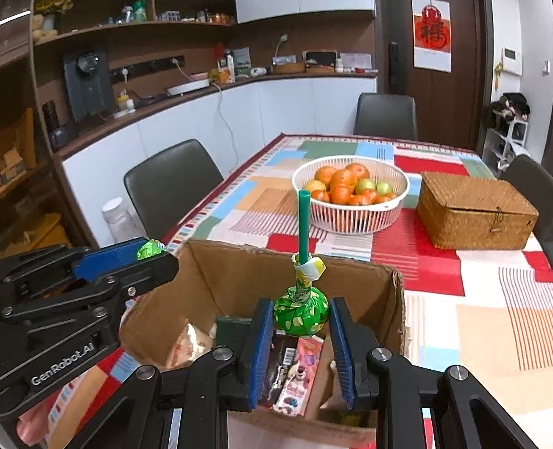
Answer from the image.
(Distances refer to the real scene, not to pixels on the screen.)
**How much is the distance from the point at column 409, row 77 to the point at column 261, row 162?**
179.6 cm

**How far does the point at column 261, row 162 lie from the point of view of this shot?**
88.4 cm

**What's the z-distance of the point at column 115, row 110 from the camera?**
115.2 cm

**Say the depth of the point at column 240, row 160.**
179.8 cm

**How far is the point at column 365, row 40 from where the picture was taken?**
158.2 cm

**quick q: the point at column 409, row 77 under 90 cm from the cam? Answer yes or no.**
No

